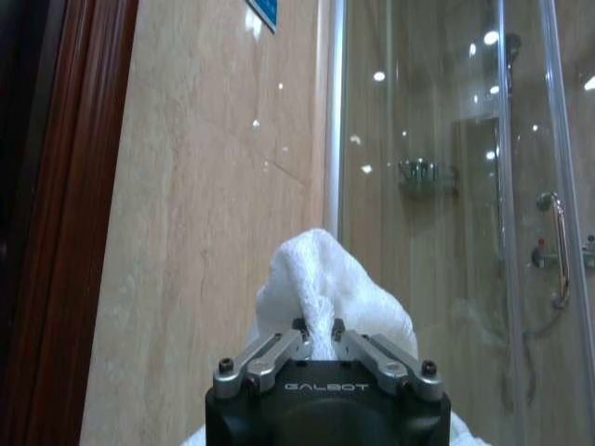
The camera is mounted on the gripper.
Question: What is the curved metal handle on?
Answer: The curved metal handle is on the glass shower enclosure.

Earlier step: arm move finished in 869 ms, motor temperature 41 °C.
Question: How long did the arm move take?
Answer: The arm move took 869 ms.

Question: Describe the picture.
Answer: A black and silver gripper holds a white towel in a bathroom, with a beige wall on the left and a glass shower enclosure on the right.

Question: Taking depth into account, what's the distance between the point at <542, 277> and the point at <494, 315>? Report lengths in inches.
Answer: 3.7 in

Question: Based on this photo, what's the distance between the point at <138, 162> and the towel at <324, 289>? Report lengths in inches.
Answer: 12.3 in

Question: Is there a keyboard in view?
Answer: No, there isn't.

